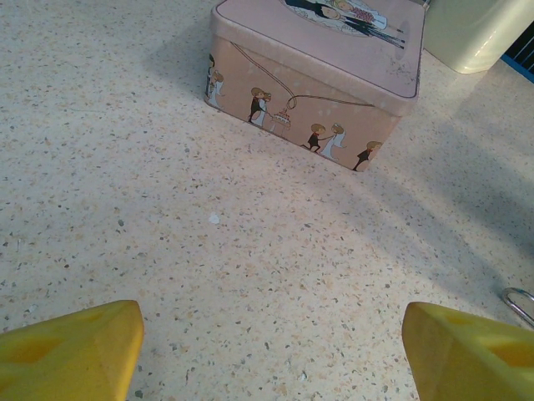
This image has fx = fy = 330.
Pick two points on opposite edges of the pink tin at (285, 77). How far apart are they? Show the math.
Physical size: about 17.7 cm
Endpoints: (208, 71), (417, 88)
Size in pixels = sqrt((417 - 208)^2 + (88 - 71)^2) = 210 px
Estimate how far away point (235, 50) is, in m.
0.265
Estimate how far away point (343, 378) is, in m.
0.194
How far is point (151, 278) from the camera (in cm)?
20.2
